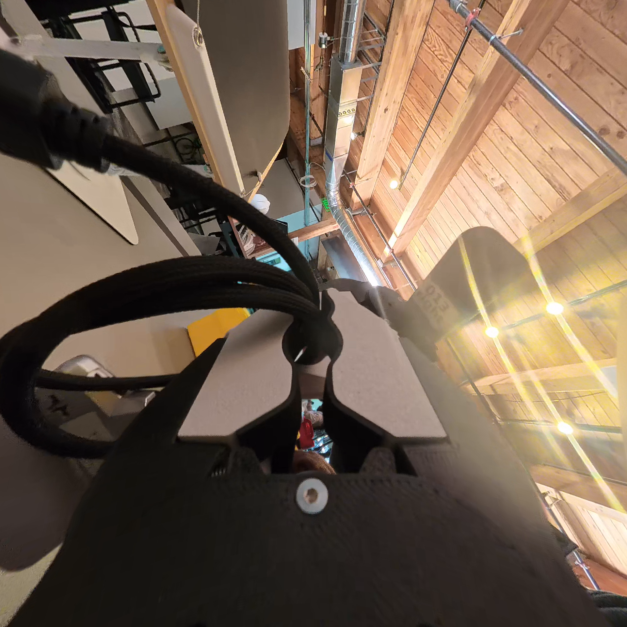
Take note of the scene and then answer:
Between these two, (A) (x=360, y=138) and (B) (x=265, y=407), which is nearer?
(B) (x=265, y=407)

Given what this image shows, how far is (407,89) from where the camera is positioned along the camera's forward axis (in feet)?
10.843

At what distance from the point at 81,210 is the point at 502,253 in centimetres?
39.5

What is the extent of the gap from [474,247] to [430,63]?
13.095 ft

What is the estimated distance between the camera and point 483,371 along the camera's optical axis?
12.715 ft

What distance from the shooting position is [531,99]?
2167 mm

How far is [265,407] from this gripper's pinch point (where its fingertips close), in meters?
0.082

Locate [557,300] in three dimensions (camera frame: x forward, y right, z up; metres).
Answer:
(2.576, 2.391, 0.123)

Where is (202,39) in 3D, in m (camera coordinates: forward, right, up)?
(0.238, -0.100, 0.248)

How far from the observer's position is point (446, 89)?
282.3 cm

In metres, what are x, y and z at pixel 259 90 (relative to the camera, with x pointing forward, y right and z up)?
(0.383, -0.079, 0.325)

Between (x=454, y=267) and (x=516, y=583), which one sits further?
(x=454, y=267)

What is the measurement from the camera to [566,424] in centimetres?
283.1

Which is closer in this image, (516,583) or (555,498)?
(516,583)

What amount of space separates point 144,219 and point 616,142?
292.4cm

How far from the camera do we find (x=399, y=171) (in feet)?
13.172

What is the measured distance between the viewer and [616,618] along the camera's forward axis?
0.240m

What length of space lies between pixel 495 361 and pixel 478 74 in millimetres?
3227

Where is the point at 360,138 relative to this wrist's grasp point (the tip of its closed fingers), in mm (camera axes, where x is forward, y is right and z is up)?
(4382, 806, 3003)

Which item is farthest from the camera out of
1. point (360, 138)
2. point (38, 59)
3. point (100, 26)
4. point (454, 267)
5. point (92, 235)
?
point (360, 138)

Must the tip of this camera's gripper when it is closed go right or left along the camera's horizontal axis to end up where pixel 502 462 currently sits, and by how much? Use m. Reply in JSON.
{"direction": "right", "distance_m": 0.041}

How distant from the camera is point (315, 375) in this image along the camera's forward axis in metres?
0.140

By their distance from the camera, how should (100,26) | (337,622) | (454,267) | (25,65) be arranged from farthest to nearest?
(100,26), (454,267), (25,65), (337,622)

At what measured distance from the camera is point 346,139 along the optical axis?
3829 mm

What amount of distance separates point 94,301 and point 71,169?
13.70 inches

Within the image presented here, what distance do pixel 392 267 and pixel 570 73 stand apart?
10.187ft

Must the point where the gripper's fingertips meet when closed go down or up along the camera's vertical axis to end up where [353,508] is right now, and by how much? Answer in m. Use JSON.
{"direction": "down", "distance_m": 0.046}
